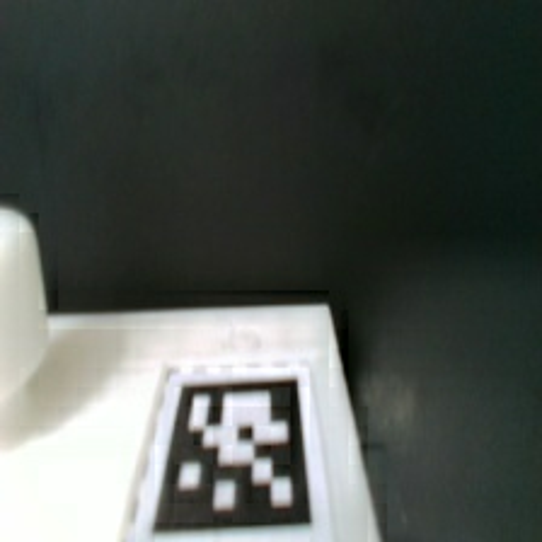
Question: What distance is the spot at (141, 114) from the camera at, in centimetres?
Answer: Approx. 8 centimetres

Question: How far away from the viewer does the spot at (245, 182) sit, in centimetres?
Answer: Approx. 8 centimetres

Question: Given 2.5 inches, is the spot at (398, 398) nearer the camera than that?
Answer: No

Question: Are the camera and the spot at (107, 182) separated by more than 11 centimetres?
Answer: No

